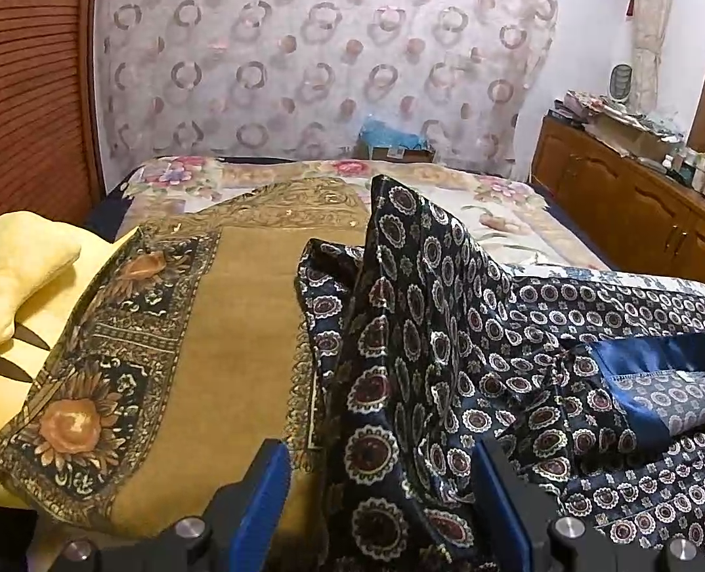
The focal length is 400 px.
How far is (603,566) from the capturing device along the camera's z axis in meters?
0.050

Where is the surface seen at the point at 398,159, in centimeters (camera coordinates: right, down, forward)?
(21.0, -60.8, 184.5)

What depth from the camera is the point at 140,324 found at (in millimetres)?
179

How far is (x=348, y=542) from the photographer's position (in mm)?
99

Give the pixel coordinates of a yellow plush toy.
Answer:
(6, 317)

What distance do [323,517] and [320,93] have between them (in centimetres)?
203.1

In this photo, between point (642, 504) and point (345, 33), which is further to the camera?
point (345, 33)

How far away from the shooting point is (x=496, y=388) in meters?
0.213

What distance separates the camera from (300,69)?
1.763m

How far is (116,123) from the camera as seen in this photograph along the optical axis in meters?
1.711

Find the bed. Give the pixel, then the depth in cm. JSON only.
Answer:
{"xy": [518, 218], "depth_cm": 121.5}

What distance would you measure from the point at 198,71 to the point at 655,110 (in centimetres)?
234.1

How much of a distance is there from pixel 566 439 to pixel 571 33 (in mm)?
2471

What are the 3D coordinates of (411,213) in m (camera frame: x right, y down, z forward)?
(0.026, -0.033, 0.179)

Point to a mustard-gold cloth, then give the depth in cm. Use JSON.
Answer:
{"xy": [230, 356], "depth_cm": 16.6}

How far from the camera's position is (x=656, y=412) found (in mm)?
194

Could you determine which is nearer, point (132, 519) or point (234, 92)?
point (132, 519)

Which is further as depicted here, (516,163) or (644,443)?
(516,163)

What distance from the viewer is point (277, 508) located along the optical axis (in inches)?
3.57

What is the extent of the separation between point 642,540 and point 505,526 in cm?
16.0
